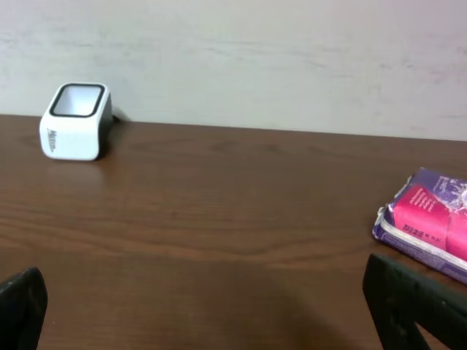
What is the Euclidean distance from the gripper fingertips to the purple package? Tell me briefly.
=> 322 mm.
